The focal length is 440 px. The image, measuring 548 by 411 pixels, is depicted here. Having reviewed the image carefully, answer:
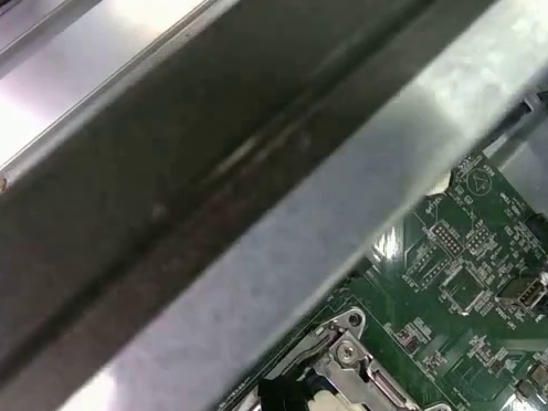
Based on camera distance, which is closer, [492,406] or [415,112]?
[415,112]

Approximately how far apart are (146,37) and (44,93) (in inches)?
2.09

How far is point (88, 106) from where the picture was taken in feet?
0.65

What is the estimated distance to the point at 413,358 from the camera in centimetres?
18.6

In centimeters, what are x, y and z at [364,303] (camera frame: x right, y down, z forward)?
(3.8, 4.2, 18.6)

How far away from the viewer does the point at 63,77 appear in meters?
0.20

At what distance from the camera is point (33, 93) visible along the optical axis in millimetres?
194

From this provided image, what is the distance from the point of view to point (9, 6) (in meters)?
0.20

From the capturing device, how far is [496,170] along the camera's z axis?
0.21m

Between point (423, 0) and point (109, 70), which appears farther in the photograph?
point (109, 70)

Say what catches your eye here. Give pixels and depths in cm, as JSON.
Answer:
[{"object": "case wall", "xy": [182, 215], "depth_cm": 2.8}, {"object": "socket bracket", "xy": [369, 386], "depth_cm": 17.5}]

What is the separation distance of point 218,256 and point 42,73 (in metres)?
0.20

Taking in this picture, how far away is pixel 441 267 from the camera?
194mm

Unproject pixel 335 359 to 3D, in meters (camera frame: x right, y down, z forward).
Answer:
(0.025, 0.062, 0.174)

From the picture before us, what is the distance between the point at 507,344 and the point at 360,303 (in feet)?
0.23

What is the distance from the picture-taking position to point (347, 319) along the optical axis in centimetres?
18.2

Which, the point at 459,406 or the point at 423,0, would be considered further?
the point at 459,406

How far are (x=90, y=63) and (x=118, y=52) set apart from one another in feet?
0.05
